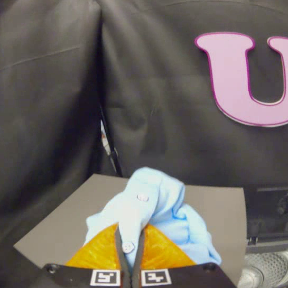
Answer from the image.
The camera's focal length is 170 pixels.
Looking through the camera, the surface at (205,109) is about 0.460 m away.
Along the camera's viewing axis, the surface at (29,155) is 0.325 m out.
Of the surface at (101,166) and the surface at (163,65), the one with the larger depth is the surface at (101,166).
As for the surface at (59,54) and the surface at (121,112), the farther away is the surface at (121,112).
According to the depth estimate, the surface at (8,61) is 0.232 m from the camera.
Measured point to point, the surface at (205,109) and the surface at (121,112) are 0.257 m apart.
